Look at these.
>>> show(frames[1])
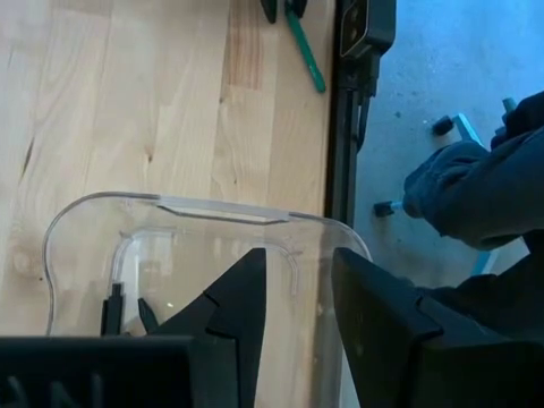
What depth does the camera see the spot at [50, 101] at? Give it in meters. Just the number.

0.279

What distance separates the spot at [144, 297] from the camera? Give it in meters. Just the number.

0.276

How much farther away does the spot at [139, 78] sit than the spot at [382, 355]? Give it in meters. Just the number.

0.226

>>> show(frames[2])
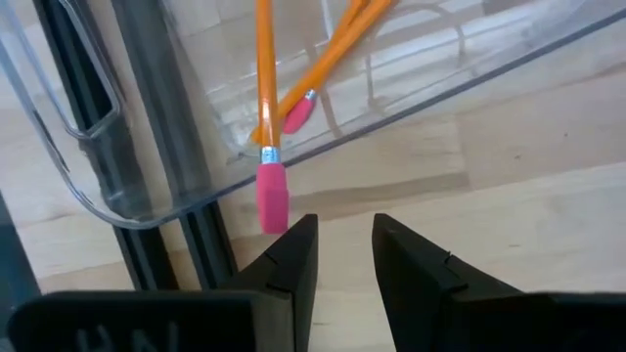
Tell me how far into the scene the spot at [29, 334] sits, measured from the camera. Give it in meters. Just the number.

0.036

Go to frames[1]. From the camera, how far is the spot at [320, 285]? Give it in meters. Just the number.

0.312

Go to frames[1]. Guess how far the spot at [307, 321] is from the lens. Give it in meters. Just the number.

0.305

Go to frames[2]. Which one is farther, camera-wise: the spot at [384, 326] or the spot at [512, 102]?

spot at [384, 326]

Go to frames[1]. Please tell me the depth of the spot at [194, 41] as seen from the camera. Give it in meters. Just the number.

0.311

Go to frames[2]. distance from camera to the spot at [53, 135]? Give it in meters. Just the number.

0.251

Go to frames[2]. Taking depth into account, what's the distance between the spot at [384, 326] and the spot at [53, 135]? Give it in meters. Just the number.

0.293

